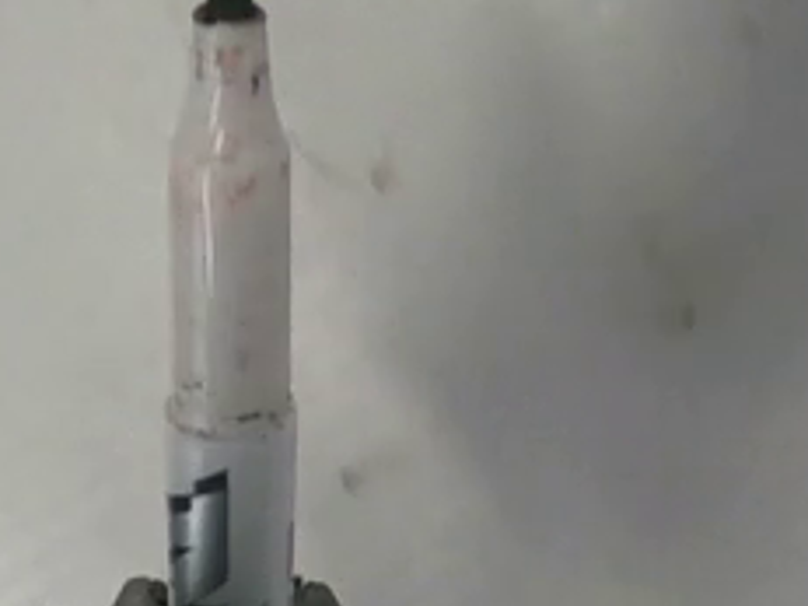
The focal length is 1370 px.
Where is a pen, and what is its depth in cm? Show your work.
Location: (232, 446)
Endpoints: (169, 551), (292, 551)
Size in pixels = 292 − 169 = 123 px
Real size ≈ 1.1 cm
Distance from the camera = focal length × real size ÷ size in pixels = 1370 × 1.1 ÷ 123 = 12.3 cm
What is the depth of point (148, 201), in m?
0.190
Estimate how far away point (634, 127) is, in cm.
16.7
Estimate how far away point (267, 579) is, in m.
0.117
